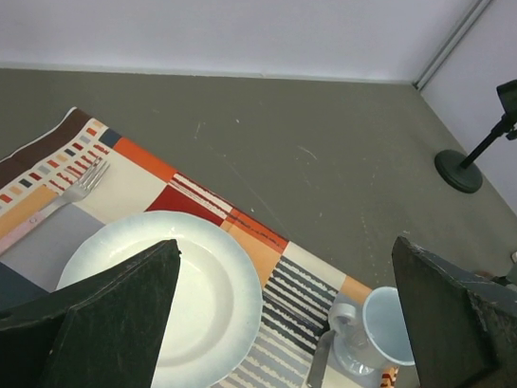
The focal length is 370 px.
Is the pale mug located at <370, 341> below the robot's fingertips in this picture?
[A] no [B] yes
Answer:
B
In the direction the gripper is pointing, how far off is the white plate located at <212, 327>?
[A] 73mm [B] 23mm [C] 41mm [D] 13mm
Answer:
A
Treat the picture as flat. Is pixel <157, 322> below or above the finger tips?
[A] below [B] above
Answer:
A
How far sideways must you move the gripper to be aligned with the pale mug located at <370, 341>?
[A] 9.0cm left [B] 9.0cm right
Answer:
B
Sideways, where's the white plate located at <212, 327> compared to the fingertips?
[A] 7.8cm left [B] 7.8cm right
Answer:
A
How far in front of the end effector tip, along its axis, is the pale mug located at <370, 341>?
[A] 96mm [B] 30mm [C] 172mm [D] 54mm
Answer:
D
